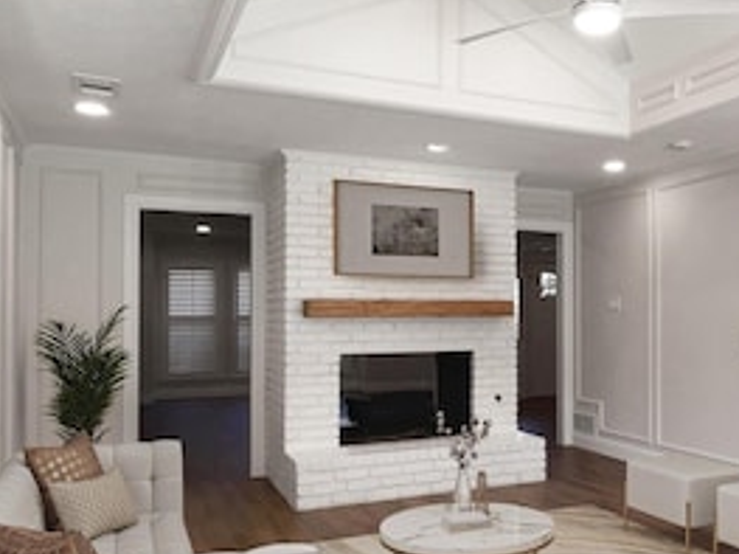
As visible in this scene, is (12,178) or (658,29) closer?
(658,29)

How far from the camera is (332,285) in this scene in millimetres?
6007

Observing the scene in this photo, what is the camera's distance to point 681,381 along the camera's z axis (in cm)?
600

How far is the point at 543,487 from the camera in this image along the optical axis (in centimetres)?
578

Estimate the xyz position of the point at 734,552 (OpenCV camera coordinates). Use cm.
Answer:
(200, 152, 404)

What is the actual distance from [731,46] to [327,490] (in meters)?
3.76

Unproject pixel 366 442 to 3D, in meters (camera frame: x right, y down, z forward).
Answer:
(0.03, 1.25, 6.14)

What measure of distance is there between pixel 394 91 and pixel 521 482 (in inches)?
122

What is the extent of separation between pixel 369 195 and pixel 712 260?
2610mm

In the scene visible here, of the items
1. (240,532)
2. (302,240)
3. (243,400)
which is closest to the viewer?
(240,532)

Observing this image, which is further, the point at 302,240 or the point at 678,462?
the point at 302,240

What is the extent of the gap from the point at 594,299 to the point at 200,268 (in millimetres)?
6926

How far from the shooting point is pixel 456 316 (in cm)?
624

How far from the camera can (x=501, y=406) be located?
6.37 m

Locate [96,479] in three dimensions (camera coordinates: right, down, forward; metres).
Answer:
(-1.08, 0.86, 3.70)

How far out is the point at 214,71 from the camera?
13.4 feet

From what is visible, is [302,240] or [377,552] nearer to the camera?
[377,552]

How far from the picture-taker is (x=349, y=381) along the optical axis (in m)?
6.20

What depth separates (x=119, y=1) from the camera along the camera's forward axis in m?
3.31

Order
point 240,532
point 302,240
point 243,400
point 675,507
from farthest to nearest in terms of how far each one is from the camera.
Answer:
point 243,400, point 302,240, point 240,532, point 675,507

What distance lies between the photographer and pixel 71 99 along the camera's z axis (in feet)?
16.0

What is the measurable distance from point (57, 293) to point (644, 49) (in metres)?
4.36

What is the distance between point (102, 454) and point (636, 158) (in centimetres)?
403
